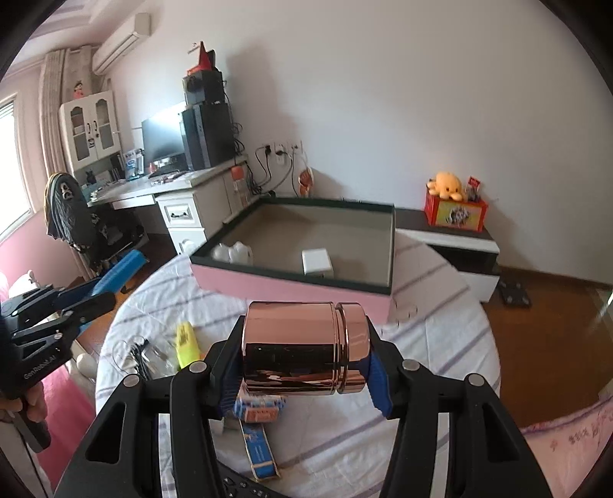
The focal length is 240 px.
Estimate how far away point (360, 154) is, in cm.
118.1
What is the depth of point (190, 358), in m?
0.203
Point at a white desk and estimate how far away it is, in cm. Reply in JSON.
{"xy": [180, 192], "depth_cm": 102.1}
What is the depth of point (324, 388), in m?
0.089
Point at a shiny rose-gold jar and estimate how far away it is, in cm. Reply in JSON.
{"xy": [303, 345], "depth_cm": 8.8}
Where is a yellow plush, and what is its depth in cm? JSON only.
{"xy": [448, 185], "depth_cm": 94.6}
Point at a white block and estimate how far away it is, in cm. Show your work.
Location: (316, 261)
Edges: (302, 264), (331, 262)
Span in pixels = √((331 − 302)² + (264 − 262)²) = 29 px
Physical span ≈ 3.9 cm
Depth = focal length × physical span ÷ span in pixels = 240 × 3.9 ÷ 29 = 32.3 cm
